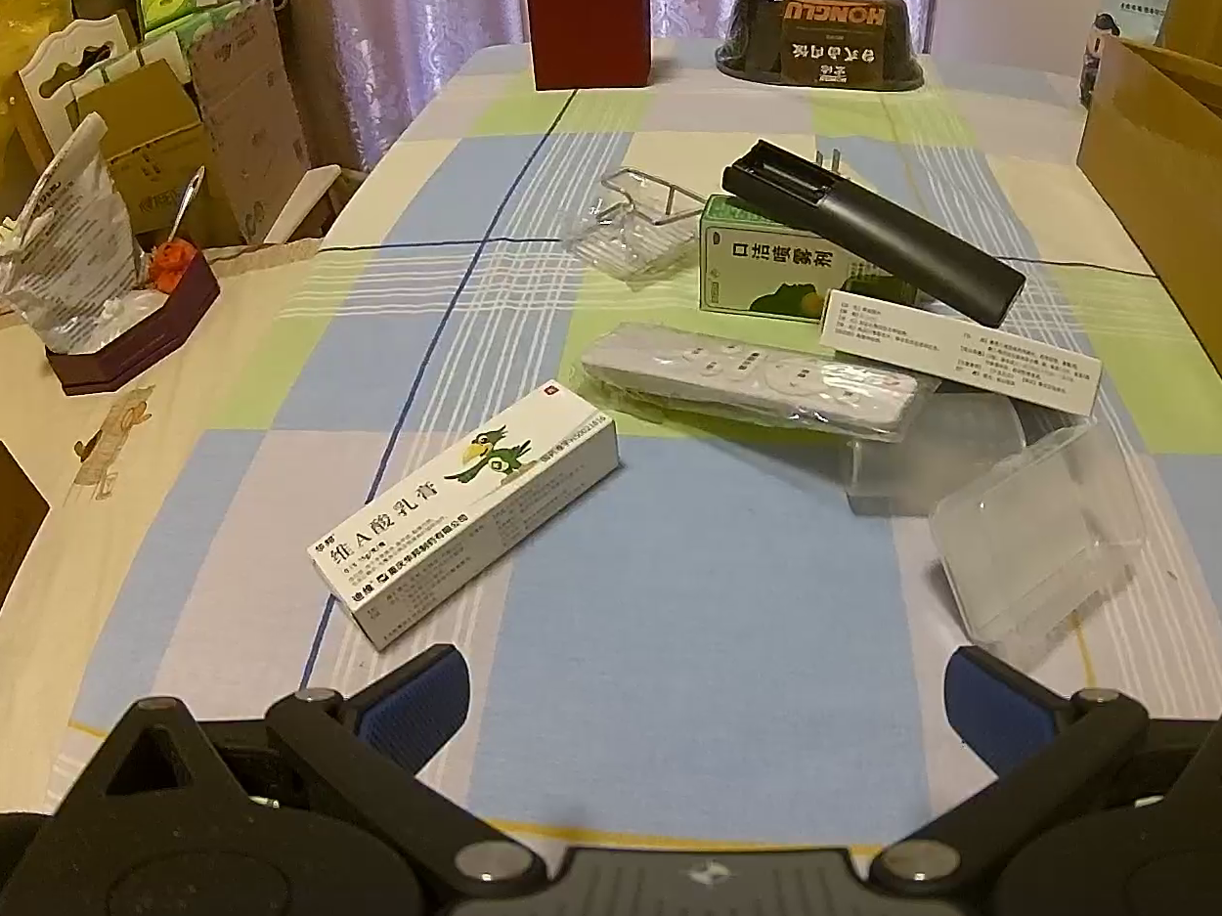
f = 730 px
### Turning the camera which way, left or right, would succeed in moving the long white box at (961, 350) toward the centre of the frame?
Right

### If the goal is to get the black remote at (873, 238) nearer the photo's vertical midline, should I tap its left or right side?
Right

